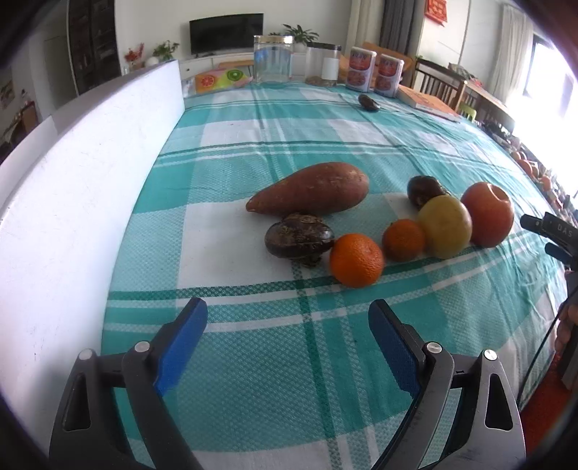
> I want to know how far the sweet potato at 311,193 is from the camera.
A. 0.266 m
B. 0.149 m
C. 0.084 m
B.
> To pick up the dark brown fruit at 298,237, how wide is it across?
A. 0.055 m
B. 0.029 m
B.
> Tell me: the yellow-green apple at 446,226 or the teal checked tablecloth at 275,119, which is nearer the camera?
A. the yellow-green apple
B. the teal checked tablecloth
A.
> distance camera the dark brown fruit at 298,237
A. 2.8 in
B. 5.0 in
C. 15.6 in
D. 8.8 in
B.
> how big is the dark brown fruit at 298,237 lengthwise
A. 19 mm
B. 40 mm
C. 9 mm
B.
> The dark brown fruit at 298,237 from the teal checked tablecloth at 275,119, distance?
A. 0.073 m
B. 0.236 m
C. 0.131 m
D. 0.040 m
B.
